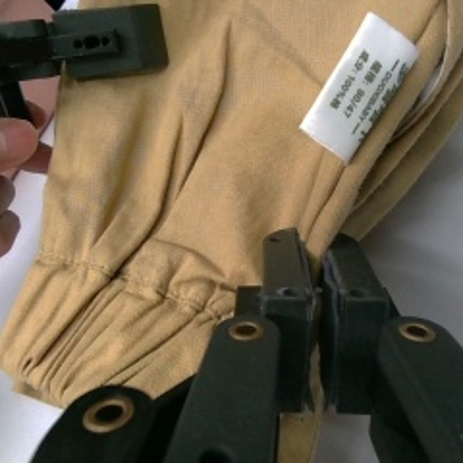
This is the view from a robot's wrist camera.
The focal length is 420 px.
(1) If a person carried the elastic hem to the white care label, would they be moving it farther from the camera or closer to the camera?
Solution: Closer.
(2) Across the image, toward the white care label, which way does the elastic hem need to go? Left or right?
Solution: Right.
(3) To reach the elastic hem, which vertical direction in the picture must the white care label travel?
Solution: Down.
